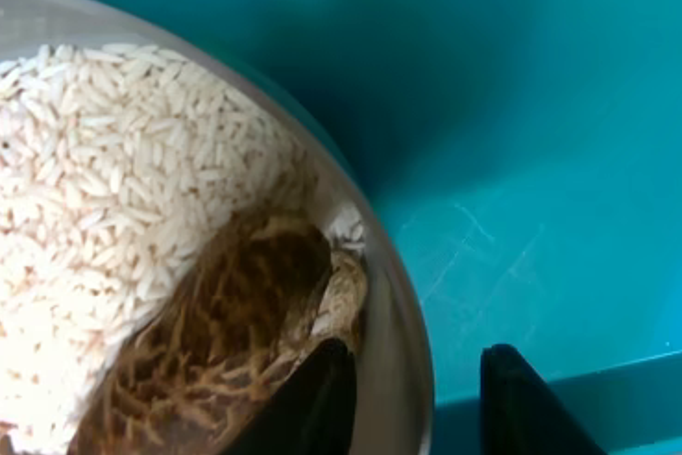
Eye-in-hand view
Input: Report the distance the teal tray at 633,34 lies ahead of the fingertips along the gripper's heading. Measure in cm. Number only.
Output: 4.4
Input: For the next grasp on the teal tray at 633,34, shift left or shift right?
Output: right
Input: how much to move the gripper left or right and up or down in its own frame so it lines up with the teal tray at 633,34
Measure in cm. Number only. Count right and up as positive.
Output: 4.2, 4.2
